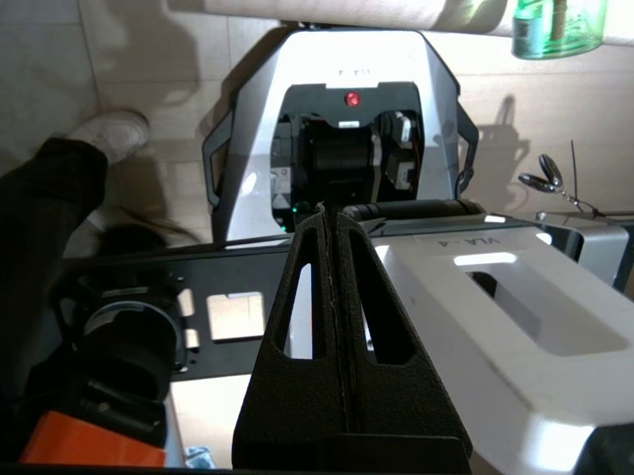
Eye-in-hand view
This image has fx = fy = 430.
How far does pixel column 421, row 76 lie from the point of view of this shot?
34.7 inches.
Quick one: depth of pixel column 174, row 146?
43.0 inches.
Give the range difference of pixel column 85, row 83 relative to pixel column 608, row 268.
19.3 inches.
How much is the distance from pixel column 608, row 268 to pixel column 500, row 136?
32.8 inches.
Find the distance between pixel column 500, row 136 and the camera.
48.5 inches.
Not the pixel distance, the real one: how far is pixel column 107, row 355 from pixel column 174, row 146?
33.4 inches.
What depth would a depth sensor at the camera report for pixel column 615, row 141?
51.2 inches.
